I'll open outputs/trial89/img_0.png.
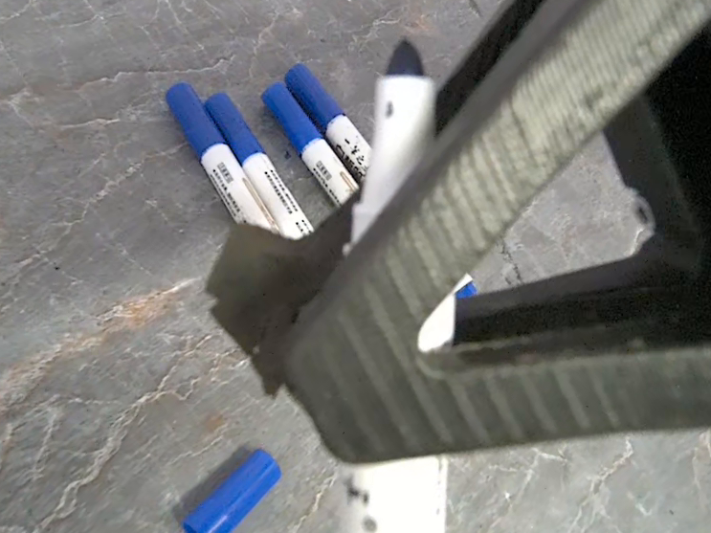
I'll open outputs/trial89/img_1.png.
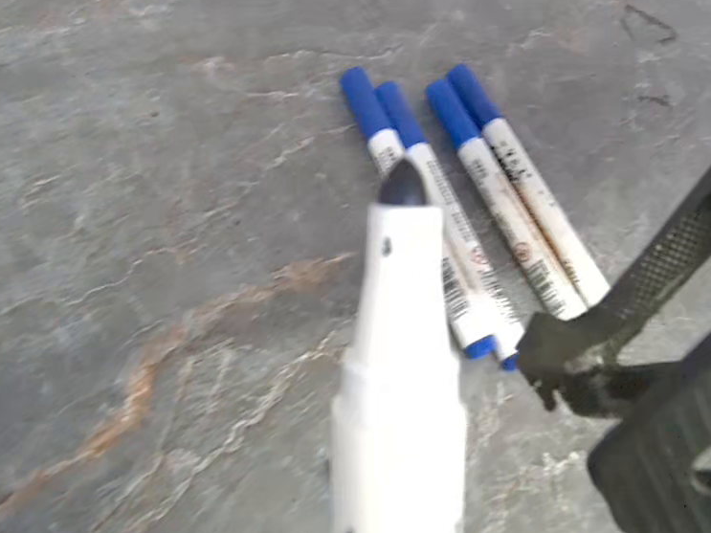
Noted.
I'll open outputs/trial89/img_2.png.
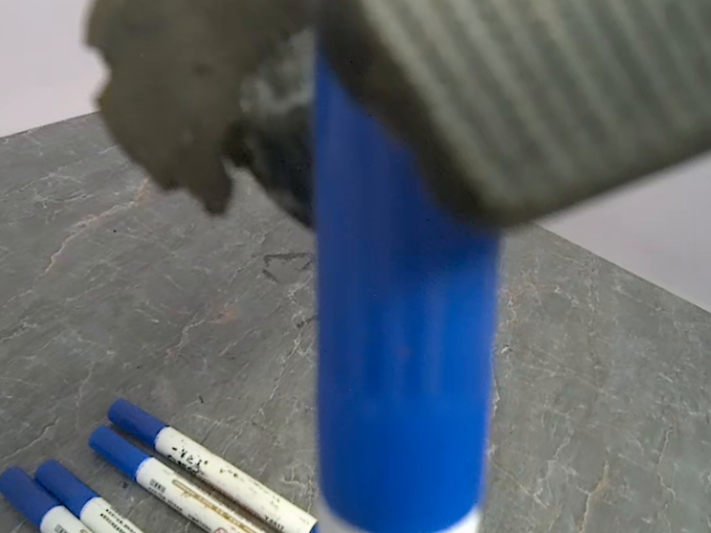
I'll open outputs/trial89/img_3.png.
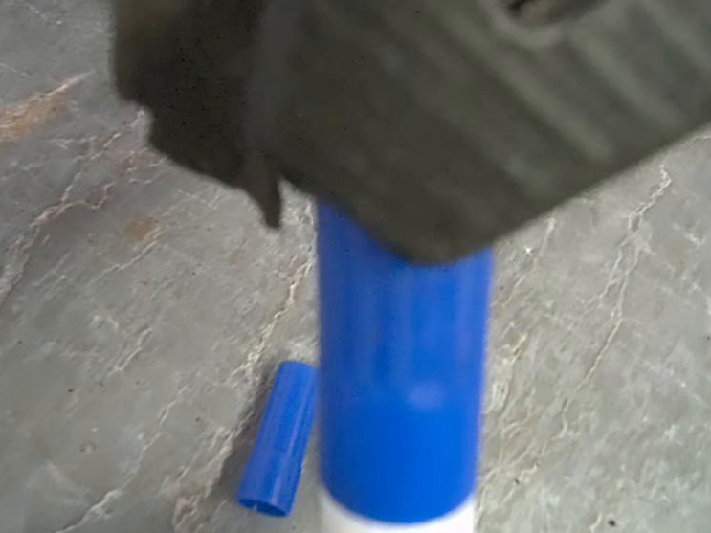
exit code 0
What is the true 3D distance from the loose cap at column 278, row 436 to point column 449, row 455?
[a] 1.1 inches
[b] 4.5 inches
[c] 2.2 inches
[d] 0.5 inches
b
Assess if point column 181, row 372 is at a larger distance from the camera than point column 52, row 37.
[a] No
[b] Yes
a
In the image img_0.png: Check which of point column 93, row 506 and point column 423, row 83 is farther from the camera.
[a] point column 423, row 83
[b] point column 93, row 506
b
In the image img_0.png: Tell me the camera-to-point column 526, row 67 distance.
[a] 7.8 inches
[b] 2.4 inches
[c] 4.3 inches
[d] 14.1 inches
b
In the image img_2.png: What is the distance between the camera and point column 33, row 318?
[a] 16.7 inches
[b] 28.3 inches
a
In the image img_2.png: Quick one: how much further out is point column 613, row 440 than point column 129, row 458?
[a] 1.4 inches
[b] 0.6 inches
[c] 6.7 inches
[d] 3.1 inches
d
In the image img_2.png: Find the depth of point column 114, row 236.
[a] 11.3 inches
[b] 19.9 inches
b
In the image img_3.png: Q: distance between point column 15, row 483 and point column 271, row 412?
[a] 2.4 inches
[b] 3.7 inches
a
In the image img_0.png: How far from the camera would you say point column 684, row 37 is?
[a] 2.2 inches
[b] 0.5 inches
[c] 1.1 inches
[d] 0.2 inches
a
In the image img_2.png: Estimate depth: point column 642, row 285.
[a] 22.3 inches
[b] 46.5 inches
a
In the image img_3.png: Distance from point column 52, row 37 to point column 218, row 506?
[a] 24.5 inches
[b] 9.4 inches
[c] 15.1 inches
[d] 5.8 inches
d
